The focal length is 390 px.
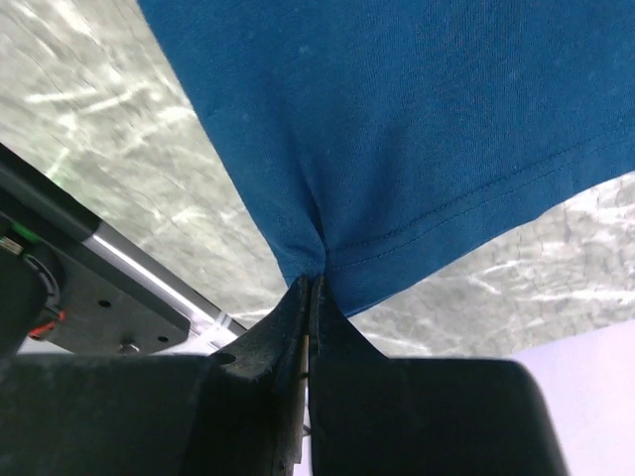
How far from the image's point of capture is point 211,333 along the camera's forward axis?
0.776ft

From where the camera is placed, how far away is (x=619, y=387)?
253mm

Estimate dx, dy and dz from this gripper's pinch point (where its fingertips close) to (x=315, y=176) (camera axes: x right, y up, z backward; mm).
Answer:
(1, 42, -5)

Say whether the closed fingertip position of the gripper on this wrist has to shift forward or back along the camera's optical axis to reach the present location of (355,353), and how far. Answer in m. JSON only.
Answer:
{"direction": "back", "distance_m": 0.071}

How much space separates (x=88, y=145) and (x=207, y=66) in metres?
0.058

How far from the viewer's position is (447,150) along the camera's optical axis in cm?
15.1

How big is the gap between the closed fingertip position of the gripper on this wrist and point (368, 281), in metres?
0.042

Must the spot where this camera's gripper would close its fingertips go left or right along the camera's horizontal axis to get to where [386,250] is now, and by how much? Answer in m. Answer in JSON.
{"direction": "right", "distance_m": 0.033}

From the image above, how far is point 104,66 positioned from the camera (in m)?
0.124

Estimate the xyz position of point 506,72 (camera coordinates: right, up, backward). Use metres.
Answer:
(0.061, 0.055, -0.131)

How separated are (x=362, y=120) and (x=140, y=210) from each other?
102 mm

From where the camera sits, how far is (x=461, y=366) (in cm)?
3.3

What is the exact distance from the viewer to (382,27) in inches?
4.62

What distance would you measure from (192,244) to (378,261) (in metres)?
0.087

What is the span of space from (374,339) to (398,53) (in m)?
0.185

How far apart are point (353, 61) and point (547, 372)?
263 mm

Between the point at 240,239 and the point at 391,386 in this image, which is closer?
the point at 391,386

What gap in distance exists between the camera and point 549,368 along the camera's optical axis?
27.8 centimetres

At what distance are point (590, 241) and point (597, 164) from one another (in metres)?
0.054

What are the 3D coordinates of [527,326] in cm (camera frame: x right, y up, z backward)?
(13.3, -6.0, -25.6)

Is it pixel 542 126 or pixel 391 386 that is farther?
pixel 542 126

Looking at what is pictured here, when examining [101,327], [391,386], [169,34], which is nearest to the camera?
[391,386]

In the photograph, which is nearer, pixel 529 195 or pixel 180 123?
pixel 180 123

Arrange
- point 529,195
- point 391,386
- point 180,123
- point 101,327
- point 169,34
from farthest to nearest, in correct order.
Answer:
point 101,327 → point 529,195 → point 180,123 → point 169,34 → point 391,386

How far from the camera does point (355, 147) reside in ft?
0.480

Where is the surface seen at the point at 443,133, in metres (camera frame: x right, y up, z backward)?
(0.044, 0.038, -0.146)

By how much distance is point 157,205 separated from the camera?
16.6 centimetres
